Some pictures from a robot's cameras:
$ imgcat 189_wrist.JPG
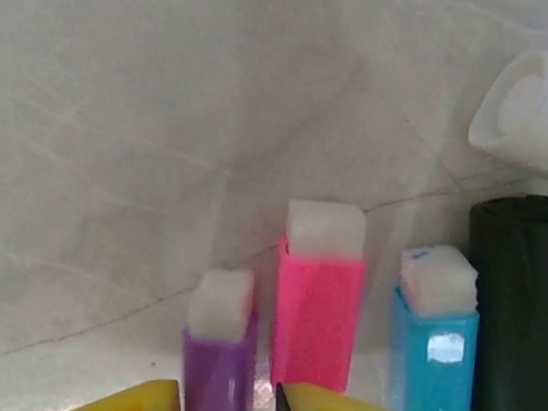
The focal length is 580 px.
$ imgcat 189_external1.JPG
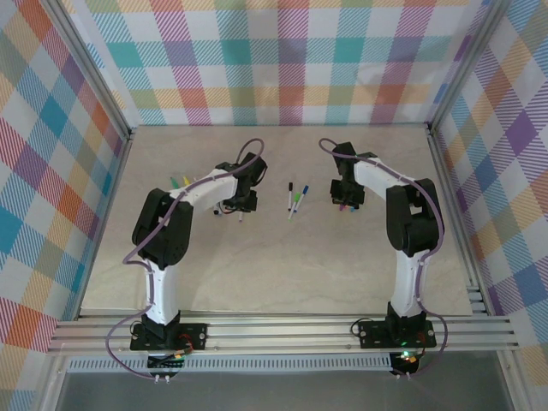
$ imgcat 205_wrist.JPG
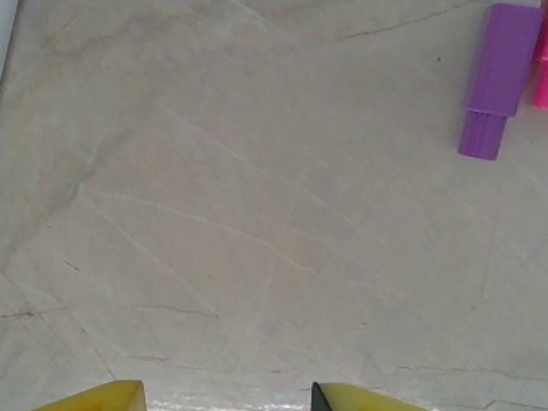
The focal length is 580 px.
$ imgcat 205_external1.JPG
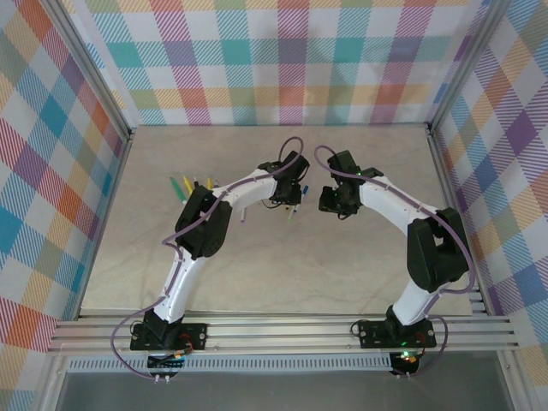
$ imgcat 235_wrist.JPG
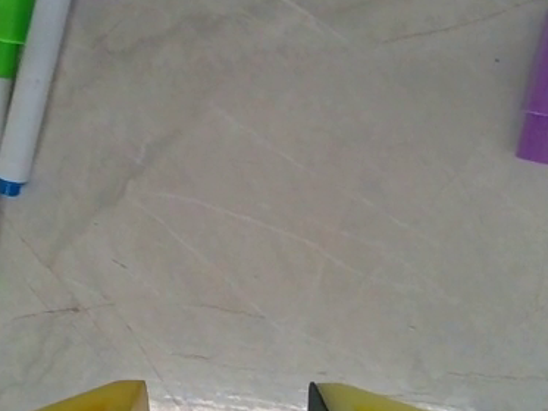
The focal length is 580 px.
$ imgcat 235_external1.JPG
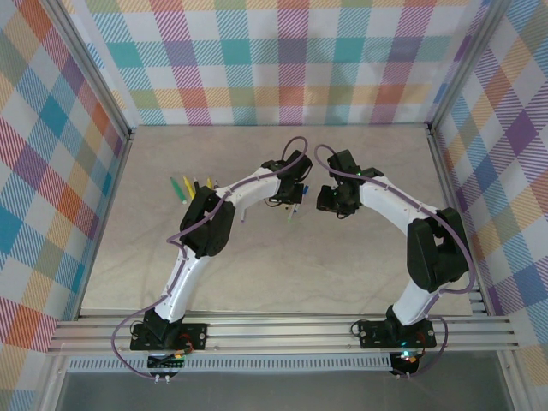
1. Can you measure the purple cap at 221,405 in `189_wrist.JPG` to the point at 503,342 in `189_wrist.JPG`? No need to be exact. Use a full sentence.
The real-world distance between the purple cap at 221,405 in `189_wrist.JPG` and the point at 503,342 in `189_wrist.JPG` is approximately 45 millimeters.
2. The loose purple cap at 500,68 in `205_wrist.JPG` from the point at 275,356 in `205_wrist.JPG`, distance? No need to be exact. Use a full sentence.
The point at 275,356 in `205_wrist.JPG` lies at a distance from the loose purple cap at 500,68 in `205_wrist.JPG` of about 96 millimeters.
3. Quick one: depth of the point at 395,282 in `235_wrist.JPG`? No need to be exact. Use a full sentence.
The distance between the lens and the point at 395,282 in `235_wrist.JPG` is 159 millimeters.
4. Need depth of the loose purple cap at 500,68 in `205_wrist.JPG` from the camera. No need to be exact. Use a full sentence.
The z-distance from the camera to the loose purple cap at 500,68 in `205_wrist.JPG` is 134 millimeters.
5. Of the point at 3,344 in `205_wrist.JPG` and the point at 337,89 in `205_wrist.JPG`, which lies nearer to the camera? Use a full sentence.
Between the point at 3,344 in `205_wrist.JPG` and the point at 337,89 in `205_wrist.JPG`, the lens is nearest to the point at 337,89 in `205_wrist.JPG`.
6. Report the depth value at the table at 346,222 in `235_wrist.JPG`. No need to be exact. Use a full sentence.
The distance between the lens and the table at 346,222 in `235_wrist.JPG` is 159 millimeters.
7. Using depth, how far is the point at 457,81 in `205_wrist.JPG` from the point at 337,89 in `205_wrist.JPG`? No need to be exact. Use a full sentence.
The vector from the point at 457,81 in `205_wrist.JPG` to the point at 337,89 in `205_wrist.JPG` has a length of 29 millimeters.
